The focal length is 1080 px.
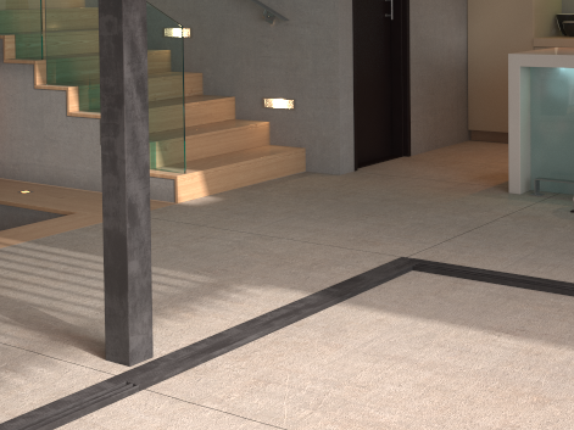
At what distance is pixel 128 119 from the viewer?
12.4 feet

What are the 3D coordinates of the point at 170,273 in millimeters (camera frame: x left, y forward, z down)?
(552, 5179, 270)

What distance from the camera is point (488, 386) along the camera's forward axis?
3.79 metres

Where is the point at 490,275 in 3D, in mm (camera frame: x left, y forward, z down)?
(-931, 5080, 271)

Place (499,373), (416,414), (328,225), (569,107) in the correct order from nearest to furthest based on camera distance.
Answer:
(416,414)
(499,373)
(328,225)
(569,107)

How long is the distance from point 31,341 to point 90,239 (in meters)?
1.70

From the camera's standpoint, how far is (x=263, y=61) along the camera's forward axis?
8.00 meters

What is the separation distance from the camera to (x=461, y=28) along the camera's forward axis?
912 centimetres

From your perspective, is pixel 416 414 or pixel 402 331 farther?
pixel 402 331

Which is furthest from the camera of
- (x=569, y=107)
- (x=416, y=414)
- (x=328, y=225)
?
(x=569, y=107)

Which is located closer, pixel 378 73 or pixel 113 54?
pixel 113 54

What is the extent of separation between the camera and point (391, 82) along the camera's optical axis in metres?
8.50

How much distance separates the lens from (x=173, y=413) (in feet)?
11.8

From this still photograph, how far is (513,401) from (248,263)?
1.95 m

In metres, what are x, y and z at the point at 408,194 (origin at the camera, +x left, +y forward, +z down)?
(-0.79, 7.05, -0.14)

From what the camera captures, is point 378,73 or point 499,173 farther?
point 378,73

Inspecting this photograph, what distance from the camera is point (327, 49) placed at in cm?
765

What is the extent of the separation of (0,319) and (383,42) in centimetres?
466

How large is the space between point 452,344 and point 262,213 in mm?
2446

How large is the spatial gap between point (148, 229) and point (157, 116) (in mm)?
3089

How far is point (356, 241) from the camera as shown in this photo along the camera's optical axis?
5.77m

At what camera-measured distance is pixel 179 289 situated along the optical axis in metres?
4.91

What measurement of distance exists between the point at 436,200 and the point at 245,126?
66.0 inches
